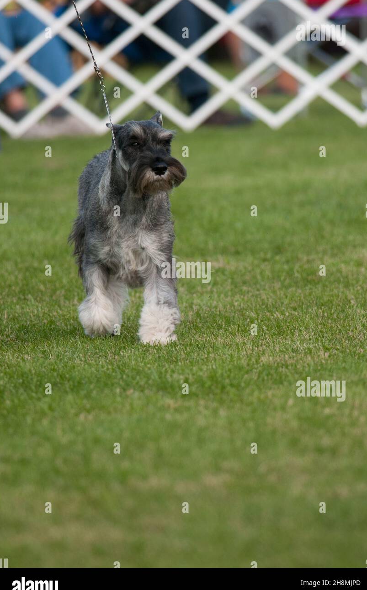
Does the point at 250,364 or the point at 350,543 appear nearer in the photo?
the point at 350,543

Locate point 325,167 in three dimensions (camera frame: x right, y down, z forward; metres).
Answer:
(1.61, -1.45, 11.44)

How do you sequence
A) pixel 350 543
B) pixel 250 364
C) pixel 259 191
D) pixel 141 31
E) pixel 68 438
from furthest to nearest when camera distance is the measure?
1. pixel 141 31
2. pixel 259 191
3. pixel 250 364
4. pixel 68 438
5. pixel 350 543

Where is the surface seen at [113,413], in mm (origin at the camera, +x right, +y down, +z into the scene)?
(-317, 537, 4585)

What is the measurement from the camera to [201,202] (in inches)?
391

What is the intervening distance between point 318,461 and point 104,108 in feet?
40.5

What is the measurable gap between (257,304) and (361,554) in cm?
334

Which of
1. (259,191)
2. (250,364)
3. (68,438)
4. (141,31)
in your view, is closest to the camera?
(68,438)

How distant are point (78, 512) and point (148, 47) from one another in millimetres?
11233

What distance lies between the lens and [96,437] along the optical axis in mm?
4292

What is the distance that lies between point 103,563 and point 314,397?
1682 millimetres

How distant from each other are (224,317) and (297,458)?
2.32 metres

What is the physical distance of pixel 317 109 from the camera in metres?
16.9

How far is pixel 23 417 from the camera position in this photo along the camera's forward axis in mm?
4570

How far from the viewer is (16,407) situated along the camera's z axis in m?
4.71

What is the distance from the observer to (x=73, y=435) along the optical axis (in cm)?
434

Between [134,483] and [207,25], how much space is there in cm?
1153

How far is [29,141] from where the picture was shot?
14312mm

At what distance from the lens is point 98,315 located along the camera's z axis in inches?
228

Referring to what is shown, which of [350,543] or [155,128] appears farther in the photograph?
[155,128]

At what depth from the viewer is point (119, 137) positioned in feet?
18.3

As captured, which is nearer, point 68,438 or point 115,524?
point 115,524
